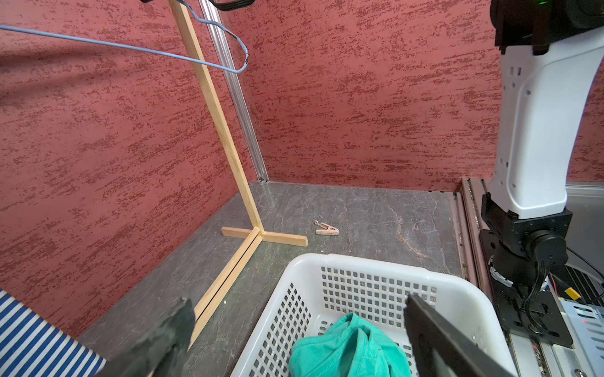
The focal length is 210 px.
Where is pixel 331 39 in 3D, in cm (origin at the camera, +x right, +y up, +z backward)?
(8.7, 38.3, -58.6)

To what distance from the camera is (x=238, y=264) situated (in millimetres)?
499

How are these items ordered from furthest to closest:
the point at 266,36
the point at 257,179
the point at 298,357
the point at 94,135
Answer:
the point at 257,179 → the point at 266,36 → the point at 94,135 → the point at 298,357

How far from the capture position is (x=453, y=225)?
0.480 metres

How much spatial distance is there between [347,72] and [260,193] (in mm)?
477

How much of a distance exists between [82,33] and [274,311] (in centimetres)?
63.8

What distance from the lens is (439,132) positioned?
1.894 feet

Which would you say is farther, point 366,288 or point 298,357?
point 366,288

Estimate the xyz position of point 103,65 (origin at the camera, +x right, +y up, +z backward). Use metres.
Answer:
(-0.438, 0.254, -0.470)

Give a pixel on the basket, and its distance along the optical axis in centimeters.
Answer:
(359, 264), 32.2 centimeters

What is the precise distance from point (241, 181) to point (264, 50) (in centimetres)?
44.4

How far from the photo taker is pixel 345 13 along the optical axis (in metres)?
0.541

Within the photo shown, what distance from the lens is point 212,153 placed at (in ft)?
2.414

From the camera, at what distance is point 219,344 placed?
0.376 m

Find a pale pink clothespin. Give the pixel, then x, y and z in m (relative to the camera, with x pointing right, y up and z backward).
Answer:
[327,228], at (0.071, -0.103, -0.559)

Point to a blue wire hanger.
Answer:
(131, 46)

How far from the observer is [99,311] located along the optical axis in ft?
1.624

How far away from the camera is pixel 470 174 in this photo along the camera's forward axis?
23.41 inches

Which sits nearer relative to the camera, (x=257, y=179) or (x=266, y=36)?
(x=266, y=36)

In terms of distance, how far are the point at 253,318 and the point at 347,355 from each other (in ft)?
0.654
